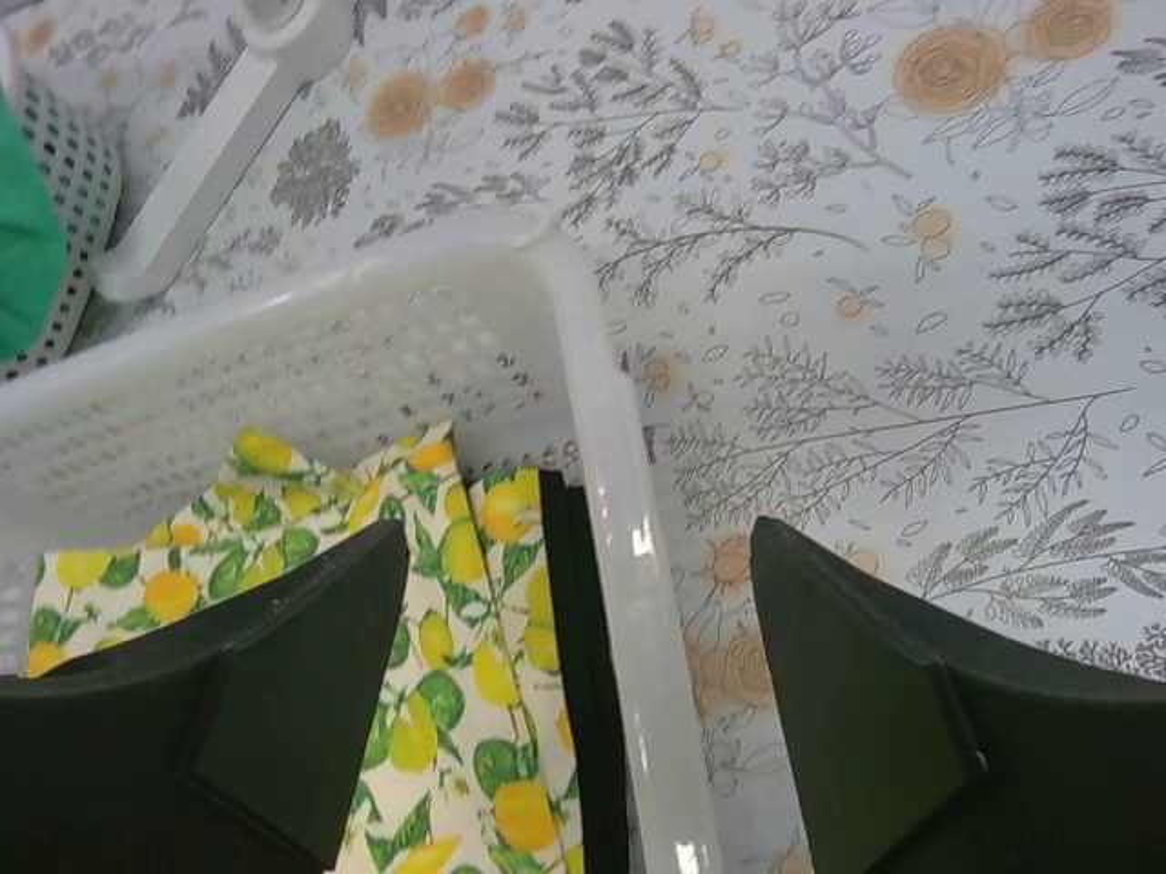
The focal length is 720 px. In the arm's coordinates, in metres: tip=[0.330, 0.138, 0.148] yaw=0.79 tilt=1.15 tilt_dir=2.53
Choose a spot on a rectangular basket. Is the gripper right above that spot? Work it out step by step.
Rectangular basket: pixel (460, 323)
Where the gripper would land: (620, 549)
Error right in the image: about -0.065 m
Error up in the image: about 0.082 m
Image right, in the arm's axes = (cos(yaw), sin(yaw)) = (cos(0.79), sin(0.79)) = (0.704, 0.710)
Image up, in the arm's axes = (-sin(yaw), cos(yaw)) = (-0.710, 0.704)
Move = error right * image right + error up * image up = -0.065 * (0.704, 0.710) + 0.082 * (-0.710, 0.704) = (-0.104, 0.012) m
Target = tip + move = (0.330, 0.138) + (-0.104, 0.012) = (0.226, 0.150) m
Length of the move = sqrt((-0.104)^2 + 0.012^2) = 0.105 m
Lined up (within 0.02 m)? 0.105 >= 0.02, so no
